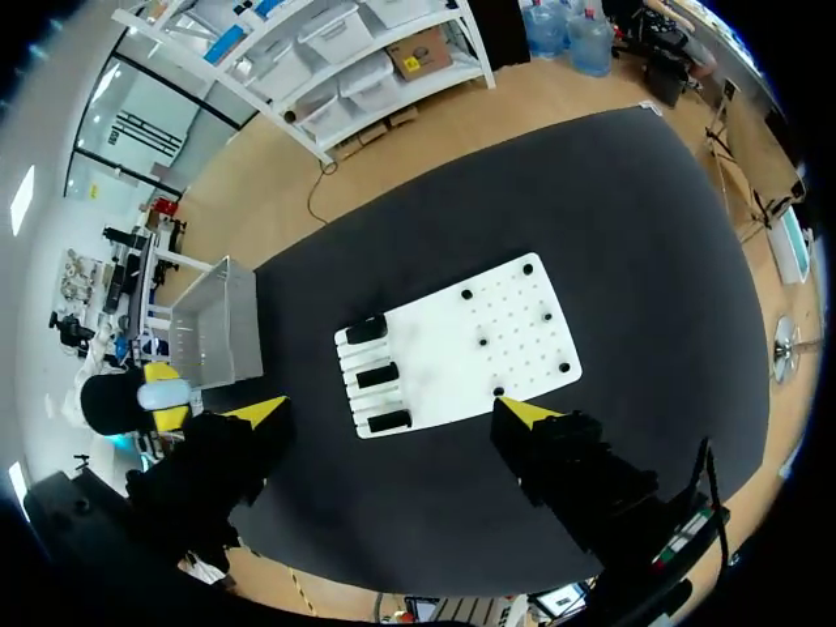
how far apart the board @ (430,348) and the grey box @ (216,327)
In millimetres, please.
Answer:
545 millimeters
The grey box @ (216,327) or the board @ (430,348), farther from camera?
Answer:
the grey box
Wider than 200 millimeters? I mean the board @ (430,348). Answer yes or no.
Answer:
no
